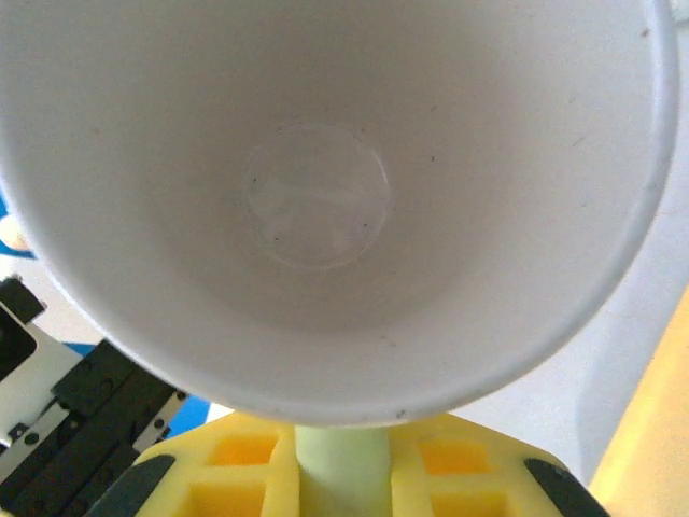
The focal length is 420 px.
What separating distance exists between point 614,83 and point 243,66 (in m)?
0.076

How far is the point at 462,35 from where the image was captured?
0.269 ft

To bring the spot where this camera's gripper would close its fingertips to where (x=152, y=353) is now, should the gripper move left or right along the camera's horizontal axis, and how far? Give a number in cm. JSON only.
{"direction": "left", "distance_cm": 2.4}

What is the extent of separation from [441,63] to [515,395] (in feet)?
1.125

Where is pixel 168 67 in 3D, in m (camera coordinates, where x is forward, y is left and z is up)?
(0.082, 0.034, 0.037)

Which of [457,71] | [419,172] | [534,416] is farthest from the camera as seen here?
[534,416]

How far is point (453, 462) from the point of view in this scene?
0.070 metres

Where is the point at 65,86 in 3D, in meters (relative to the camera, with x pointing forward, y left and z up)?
(0.060, 0.040, 0.025)

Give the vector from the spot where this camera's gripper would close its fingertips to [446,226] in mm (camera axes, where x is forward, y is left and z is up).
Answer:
(2, -22, 41)

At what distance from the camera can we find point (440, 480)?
0.058m

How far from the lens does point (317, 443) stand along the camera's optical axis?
0.067 meters

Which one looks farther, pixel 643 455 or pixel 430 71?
pixel 643 455

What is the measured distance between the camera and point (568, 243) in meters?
0.061

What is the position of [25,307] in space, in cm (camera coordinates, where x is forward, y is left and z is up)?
(20.7, 15.7, -2.4)

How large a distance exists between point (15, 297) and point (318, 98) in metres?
0.186

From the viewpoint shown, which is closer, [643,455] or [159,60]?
[159,60]

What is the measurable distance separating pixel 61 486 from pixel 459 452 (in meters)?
0.216

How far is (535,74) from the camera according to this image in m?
0.073

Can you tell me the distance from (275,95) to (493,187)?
63 millimetres

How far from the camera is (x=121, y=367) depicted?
9.09 inches

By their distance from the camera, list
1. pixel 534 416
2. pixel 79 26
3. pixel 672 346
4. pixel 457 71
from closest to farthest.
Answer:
1. pixel 79 26
2. pixel 457 71
3. pixel 672 346
4. pixel 534 416

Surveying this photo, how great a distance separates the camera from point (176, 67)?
0.084 meters

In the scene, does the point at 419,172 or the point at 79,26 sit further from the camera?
the point at 419,172

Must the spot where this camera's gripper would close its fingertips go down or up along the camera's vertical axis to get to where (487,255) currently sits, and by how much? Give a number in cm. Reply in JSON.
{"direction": "up", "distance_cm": 3.4}

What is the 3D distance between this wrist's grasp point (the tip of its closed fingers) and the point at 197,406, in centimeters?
74.3

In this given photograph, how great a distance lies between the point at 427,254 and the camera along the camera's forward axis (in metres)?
0.097

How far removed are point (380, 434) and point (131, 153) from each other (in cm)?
6.5
